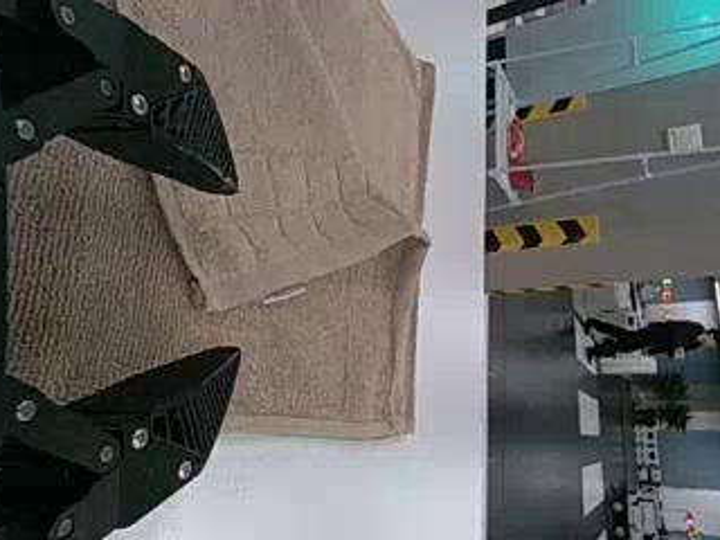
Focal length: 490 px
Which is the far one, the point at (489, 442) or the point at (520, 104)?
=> the point at (489, 442)
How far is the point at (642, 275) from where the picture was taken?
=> 2.40 m
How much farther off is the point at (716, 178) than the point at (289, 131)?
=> 1.46 m
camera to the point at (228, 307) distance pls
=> 0.23 m
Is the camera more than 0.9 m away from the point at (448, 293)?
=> nope
